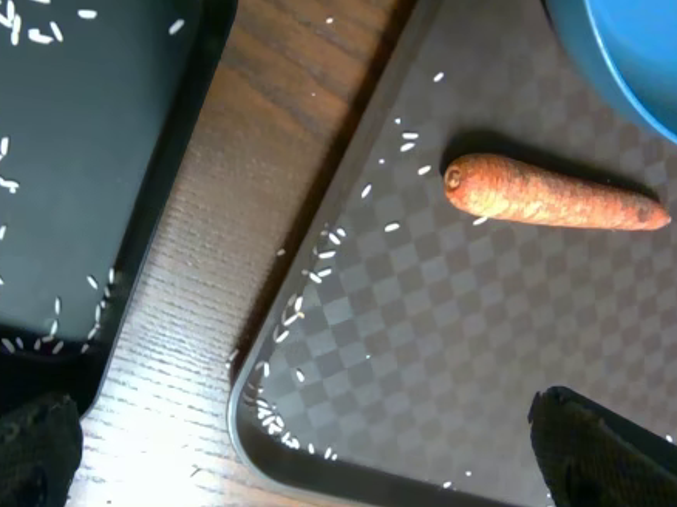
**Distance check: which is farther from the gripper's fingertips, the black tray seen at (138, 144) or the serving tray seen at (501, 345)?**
the serving tray

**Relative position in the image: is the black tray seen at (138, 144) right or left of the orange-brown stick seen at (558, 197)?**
left

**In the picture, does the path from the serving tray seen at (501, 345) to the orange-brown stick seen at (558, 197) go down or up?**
up

